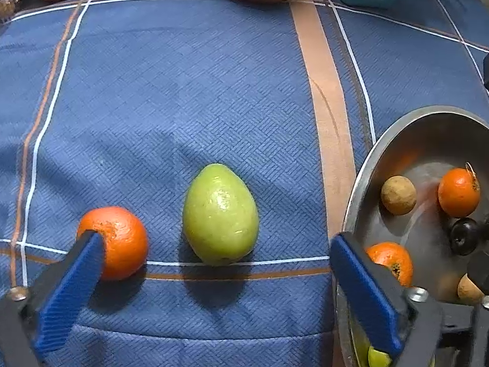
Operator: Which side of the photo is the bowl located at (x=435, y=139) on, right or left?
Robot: Right
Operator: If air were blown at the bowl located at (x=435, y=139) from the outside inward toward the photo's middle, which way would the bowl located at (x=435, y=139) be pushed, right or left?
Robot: Left
